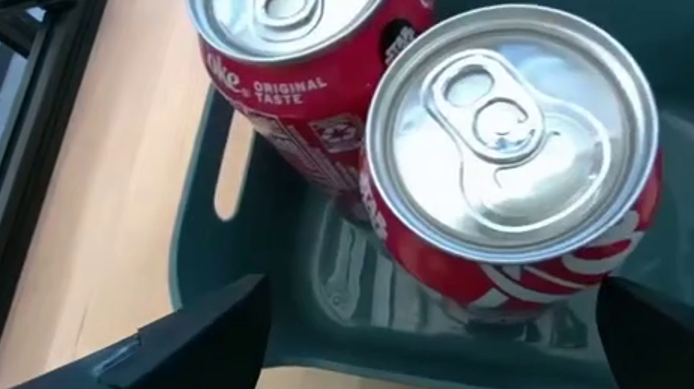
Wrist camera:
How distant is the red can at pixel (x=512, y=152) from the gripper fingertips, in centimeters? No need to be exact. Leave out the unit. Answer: 4
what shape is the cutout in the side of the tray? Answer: It's an elongated slot with rounded ends.
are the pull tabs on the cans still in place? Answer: Yes, both cans still have their tabs on.
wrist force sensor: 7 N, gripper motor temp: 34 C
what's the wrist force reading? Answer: The wrist force sensor reads 7 N.
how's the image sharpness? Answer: a bit soft and blurry
